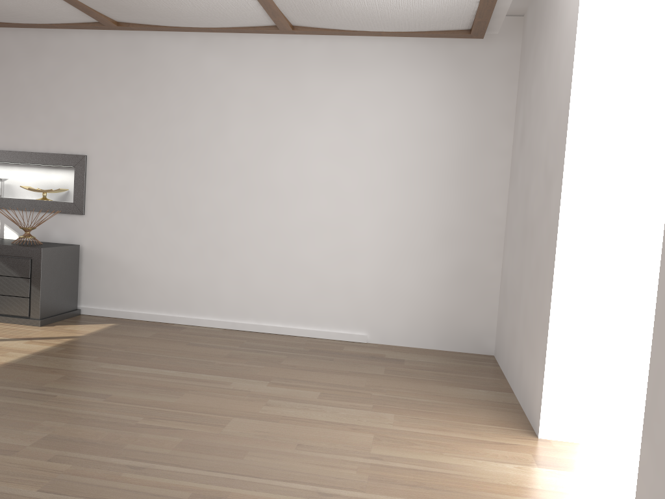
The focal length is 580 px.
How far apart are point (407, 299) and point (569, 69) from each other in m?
2.26

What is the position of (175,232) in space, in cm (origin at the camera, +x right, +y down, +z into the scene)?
(-132, -14, 484)

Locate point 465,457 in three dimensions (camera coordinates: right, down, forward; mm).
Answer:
(590, 917, 2546)

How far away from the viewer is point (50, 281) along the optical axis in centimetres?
456

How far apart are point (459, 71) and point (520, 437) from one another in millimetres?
2791

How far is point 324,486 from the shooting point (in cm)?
219

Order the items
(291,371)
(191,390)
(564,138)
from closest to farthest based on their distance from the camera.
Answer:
(564,138) → (191,390) → (291,371)

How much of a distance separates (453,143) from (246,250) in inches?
73.6

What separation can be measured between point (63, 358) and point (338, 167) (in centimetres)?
240

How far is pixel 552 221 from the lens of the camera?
2879 millimetres

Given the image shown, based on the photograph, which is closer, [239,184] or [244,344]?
[244,344]

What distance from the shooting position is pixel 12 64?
196 inches

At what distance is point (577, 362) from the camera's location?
9.12 ft

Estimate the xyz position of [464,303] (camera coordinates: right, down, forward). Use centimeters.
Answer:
(104, 42, 452)

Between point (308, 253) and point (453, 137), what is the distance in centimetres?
146

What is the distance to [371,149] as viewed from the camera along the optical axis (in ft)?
15.0

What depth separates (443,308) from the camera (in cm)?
454

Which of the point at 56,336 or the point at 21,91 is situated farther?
the point at 21,91

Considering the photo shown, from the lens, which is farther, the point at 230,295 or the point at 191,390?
the point at 230,295

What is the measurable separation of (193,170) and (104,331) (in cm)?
146

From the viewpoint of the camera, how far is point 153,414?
2800 millimetres

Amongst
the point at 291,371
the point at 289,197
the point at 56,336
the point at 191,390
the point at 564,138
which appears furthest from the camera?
the point at 289,197

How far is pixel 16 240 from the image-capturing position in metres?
4.90
